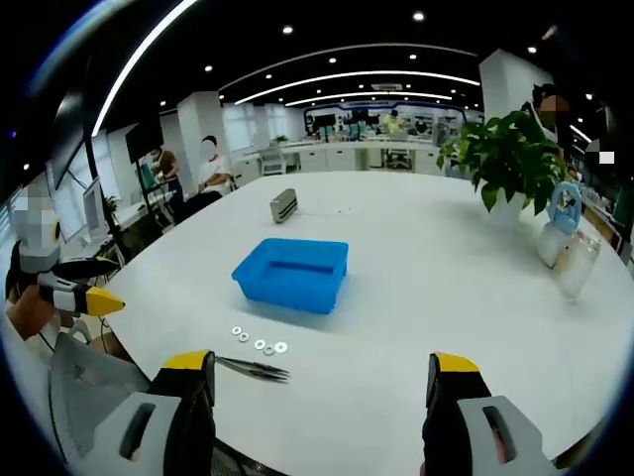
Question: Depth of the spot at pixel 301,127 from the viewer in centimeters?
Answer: 527 cm or so.

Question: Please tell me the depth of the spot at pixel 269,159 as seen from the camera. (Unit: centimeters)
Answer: That's 272 cm.

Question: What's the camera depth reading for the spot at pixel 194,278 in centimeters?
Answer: 41 cm.

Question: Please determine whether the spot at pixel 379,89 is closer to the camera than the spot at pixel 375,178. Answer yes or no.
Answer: no

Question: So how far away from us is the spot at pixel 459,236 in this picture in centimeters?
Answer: Estimated at 43 cm.

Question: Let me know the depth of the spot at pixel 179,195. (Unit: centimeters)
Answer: That's 201 cm.

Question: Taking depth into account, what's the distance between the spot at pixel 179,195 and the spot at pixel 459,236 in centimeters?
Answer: About 261 cm apart.

